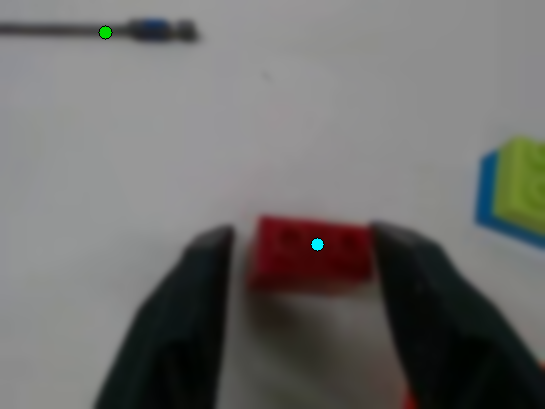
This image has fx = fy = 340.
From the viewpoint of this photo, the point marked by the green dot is 14cm away.
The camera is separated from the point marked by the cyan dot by 10cm.
